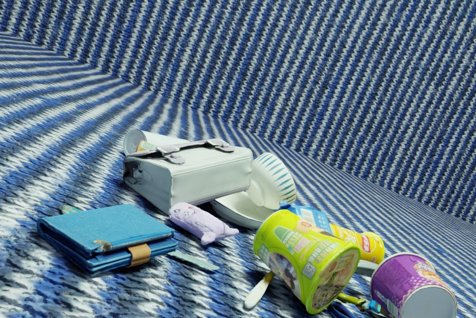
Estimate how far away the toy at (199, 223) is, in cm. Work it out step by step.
Edge pixels: (171, 207), (224, 238)
Real size parallel to the image plane ≈ 9.7 cm
Size in the image = √((224 − 171)² + (238 − 207)²) = 61 px
Focal length ≈ 490 px
Depth = focal length × real size ÷ size in the image = 490 × 9.7 ÷ 61 = 77.9 cm
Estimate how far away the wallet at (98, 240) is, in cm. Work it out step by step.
Edge pixels: (55, 248), (171, 228)
Real size parallel to the image plane ≈ 13.9 cm
Size in the image = √((171 − 55)² + (248 − 228)²) = 118 px
Depth = focal length × real size ÷ size in the image = 490 × 13.9 ÷ 118 = 57.7 cm
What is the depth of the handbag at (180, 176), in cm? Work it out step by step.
Edge pixels: (126, 184), (253, 156)
Real size parallel to the image plane ≈ 23.7 cm
Size in the image = √((253 − 126)² + (184 − 156)²) = 130 px
Depth = focal length × real size ÷ size in the image = 490 × 23.7 ÷ 130 = 89.3 cm
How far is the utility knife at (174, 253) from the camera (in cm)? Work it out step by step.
Edge pixels: (60, 207), (218, 268)
Real size parallel to the image plane ≈ 22.3 cm
Size in the image = √((218 − 60)² + (268 − 207)²) = 169 px
Depth = focal length × real size ÷ size in the image = 490 × 22.3 ÷ 169 = 64.7 cm
